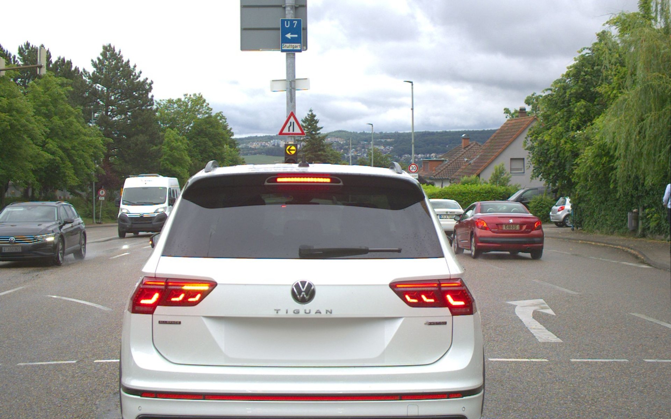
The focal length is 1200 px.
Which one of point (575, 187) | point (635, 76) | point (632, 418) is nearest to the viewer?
point (632, 418)

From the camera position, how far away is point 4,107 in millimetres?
63056

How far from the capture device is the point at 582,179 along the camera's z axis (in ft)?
158

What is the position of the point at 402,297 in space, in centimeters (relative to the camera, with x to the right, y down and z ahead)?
(31, 41, 542)

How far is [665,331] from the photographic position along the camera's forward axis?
13.5m

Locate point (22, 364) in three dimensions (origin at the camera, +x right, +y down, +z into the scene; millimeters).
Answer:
(-2790, 1416, 10736)

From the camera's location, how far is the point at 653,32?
34328mm

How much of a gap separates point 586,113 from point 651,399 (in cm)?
3928

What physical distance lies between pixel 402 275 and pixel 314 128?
3018 centimetres

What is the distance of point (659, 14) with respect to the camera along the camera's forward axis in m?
40.2

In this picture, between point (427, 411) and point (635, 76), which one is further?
point (635, 76)

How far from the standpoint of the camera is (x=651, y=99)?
33.4 metres

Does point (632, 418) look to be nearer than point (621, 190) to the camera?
Yes

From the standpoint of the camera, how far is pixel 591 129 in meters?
47.5

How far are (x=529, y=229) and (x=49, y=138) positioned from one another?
57544mm

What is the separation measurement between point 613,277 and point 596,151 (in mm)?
20313

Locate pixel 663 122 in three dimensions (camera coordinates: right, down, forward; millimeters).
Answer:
(8953, -2244, 32484)

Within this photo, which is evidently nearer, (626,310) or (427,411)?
(427,411)

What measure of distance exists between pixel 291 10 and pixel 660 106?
1101 cm

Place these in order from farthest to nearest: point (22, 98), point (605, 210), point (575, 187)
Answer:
point (22, 98)
point (575, 187)
point (605, 210)

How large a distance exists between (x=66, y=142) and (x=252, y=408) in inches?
3020

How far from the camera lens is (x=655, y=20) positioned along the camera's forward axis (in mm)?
34088

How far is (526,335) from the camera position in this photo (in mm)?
13002
